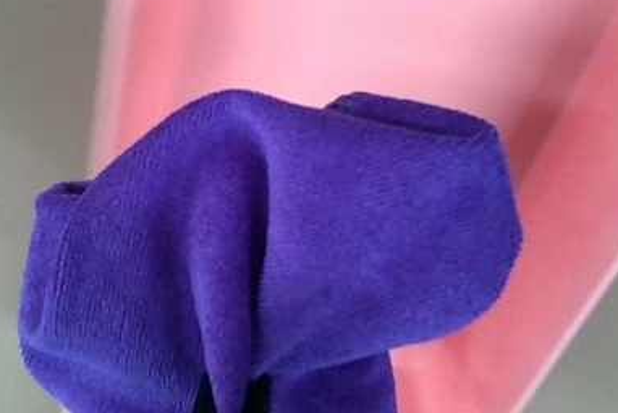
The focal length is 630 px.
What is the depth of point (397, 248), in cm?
14.8
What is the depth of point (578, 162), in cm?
32.8
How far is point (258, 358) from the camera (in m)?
0.149
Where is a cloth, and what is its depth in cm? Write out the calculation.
Pixel: (270, 237)
Edge pixels: (25, 276), (502, 287)
Apparent span = √((502 - 25)² + (287 - 276)²) = 477 px
Real span ≈ 12.1 cm
Depth = focal length × real span / apparent span = 630 × 12.1 / 477 = 16.0 cm
